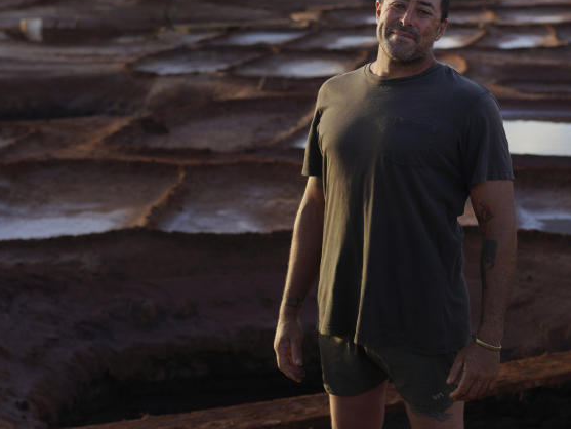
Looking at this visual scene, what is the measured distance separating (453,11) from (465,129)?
16275mm

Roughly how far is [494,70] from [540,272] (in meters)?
6.29

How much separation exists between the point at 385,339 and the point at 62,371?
3.51m

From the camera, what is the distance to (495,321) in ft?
8.58

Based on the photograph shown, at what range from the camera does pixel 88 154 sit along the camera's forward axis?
365 inches

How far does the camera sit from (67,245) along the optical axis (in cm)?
694

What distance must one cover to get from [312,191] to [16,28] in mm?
14689

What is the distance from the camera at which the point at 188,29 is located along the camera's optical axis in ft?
55.1

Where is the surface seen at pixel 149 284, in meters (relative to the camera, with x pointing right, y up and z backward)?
(-0.84, -0.43, -6.63)

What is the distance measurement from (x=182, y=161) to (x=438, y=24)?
6.39m

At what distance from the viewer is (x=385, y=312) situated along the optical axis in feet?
8.77

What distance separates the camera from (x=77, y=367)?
5.91 meters

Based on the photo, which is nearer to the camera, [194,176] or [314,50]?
[194,176]

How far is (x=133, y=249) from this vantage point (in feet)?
22.8

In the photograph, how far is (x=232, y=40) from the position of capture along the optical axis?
53.2ft

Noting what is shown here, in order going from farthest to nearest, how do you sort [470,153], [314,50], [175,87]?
1. [314,50]
2. [175,87]
3. [470,153]

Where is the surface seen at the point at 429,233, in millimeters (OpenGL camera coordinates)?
(359, -47, -2653)

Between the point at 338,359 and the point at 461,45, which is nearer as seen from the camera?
the point at 338,359

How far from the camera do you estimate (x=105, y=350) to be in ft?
20.0

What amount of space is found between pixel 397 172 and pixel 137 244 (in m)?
4.61

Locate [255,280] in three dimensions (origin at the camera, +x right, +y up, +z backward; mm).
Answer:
(-184, -412, -6688)

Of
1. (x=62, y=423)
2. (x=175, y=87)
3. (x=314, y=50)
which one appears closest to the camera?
(x=62, y=423)

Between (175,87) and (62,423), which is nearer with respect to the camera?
(62,423)
